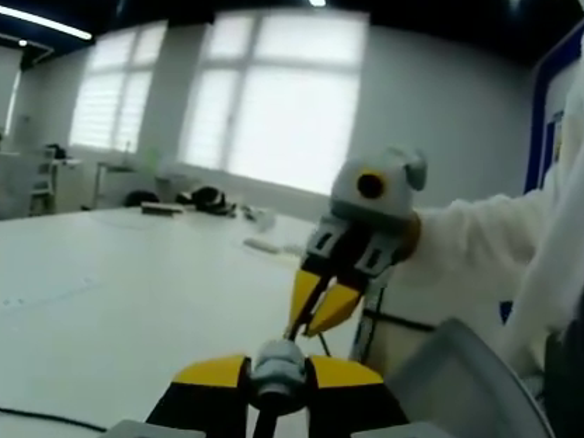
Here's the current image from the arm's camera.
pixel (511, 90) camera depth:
1.94 meters.
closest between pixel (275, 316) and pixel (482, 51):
Pixel (275, 316).
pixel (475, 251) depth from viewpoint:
0.32 meters.
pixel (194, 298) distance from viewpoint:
0.66 meters.
